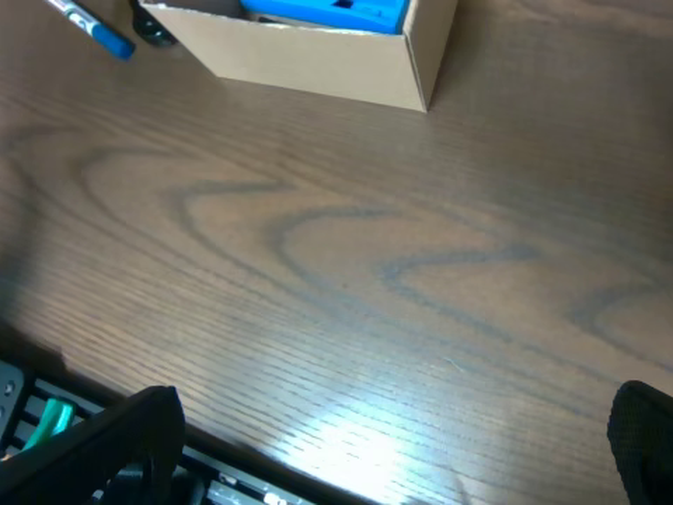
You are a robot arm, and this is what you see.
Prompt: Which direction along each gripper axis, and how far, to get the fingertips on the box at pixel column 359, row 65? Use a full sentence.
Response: The fingertips will meet the box at pixel column 359, row 65 after a gripper-frame move of 2.3 centimeters left, 5.8 centimeters up and 25.6 centimeters forward.

